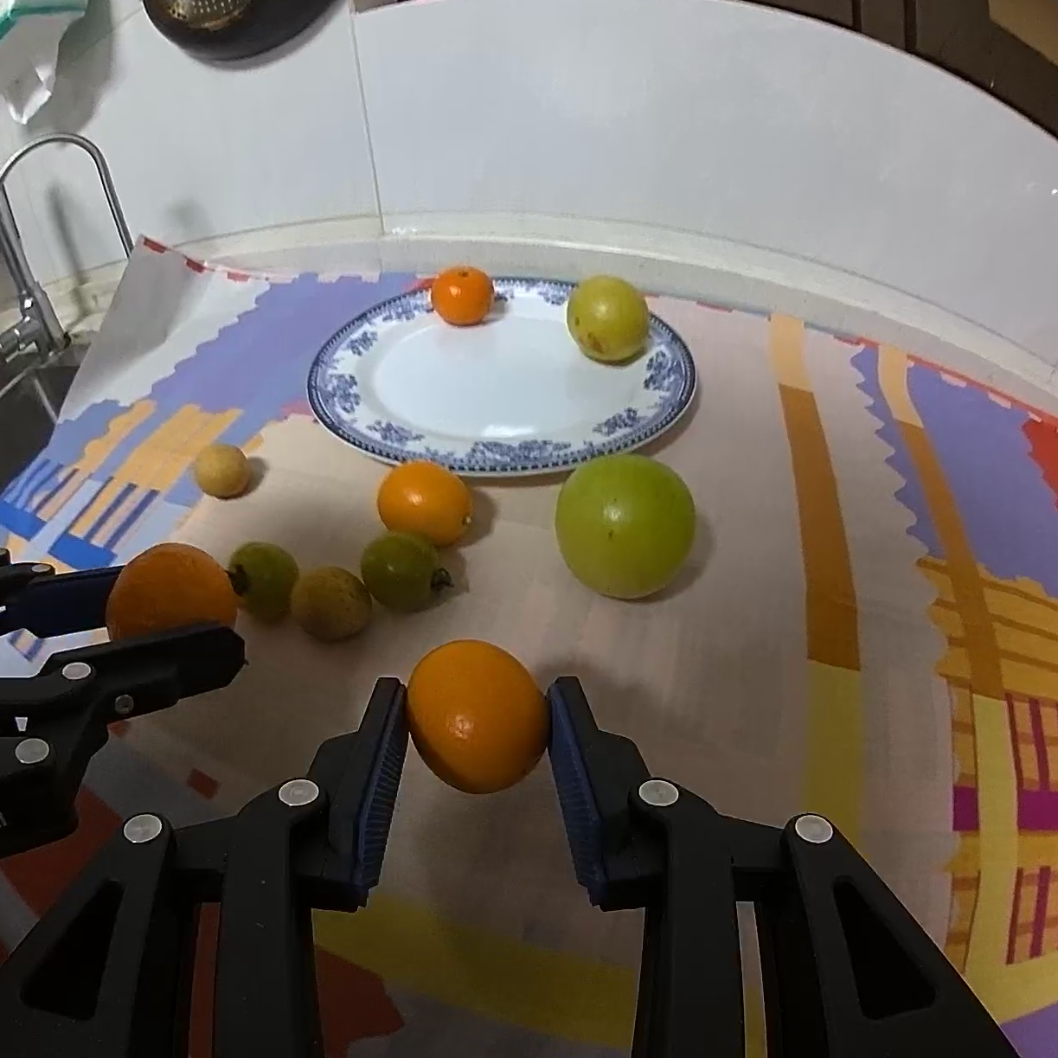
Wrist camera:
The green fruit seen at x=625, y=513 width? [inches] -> 1.8 inches
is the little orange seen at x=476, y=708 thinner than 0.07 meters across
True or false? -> true
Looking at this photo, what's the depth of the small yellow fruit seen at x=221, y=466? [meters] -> 0.231 meters
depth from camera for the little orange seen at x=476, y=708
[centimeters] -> 10.1 centimeters
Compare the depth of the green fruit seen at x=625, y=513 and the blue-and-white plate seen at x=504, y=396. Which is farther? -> the blue-and-white plate
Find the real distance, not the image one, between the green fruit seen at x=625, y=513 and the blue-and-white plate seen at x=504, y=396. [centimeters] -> 13.6 centimeters
